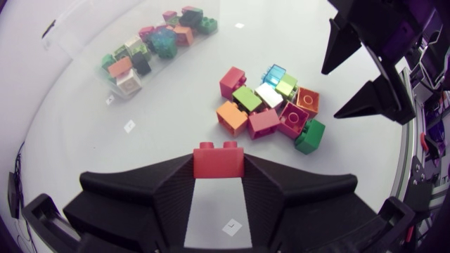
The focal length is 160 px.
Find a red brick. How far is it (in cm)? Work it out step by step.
Location: (219, 161)
Edge pixels: (218, 147), (218, 178)
Apparent size = 178 - 147 = 31 px
True size ≈ 2.0 cm
Depth = focal length * true size / apparent size = 160 * 2.0 / 31 = 10.3 cm
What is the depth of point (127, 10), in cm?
44.2
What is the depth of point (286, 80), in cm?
18.6
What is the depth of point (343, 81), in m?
0.21
